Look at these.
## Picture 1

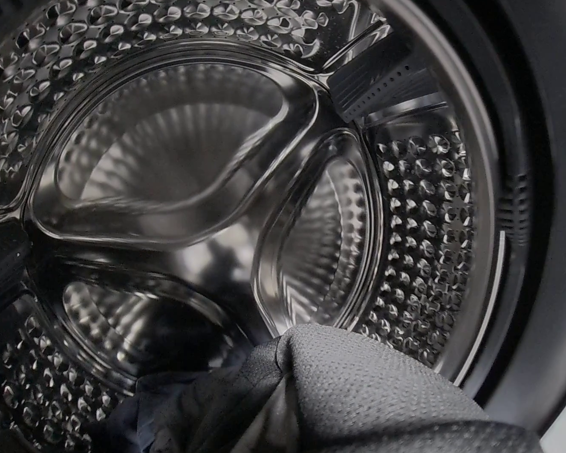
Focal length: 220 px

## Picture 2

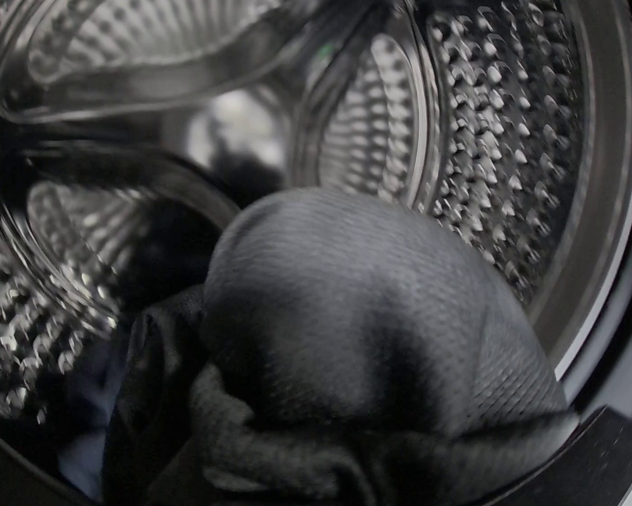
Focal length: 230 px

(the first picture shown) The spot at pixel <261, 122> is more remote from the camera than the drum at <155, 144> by 4 cm.
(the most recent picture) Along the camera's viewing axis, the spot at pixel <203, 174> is 15 cm out.
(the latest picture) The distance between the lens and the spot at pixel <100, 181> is 13 cm.
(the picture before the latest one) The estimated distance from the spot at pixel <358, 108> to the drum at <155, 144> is 23 cm.
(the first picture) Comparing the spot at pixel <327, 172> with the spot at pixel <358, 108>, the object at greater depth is the spot at pixel <327, 172>.
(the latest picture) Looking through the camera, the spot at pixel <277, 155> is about 17 cm away.
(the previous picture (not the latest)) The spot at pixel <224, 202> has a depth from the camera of 24 cm.
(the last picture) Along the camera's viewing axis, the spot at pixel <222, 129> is 14 cm out.
